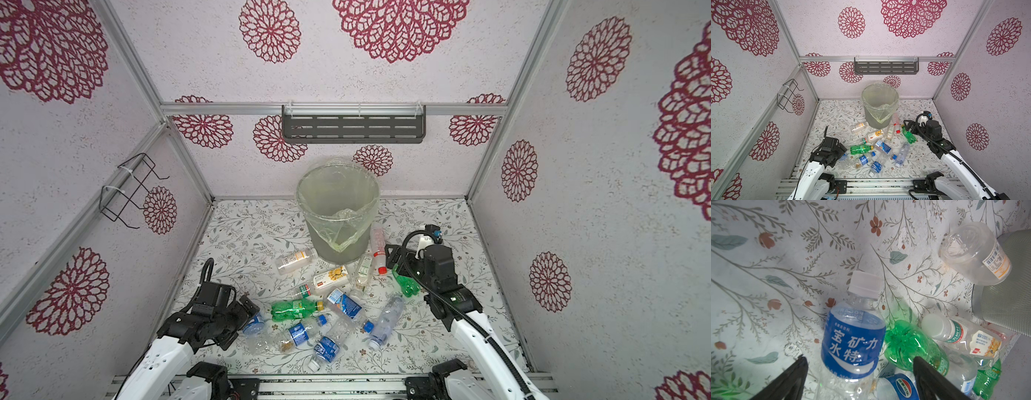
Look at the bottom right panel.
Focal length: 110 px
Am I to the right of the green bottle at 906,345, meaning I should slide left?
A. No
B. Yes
A
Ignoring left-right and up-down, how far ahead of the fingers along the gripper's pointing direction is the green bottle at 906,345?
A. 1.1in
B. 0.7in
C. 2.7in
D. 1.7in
D
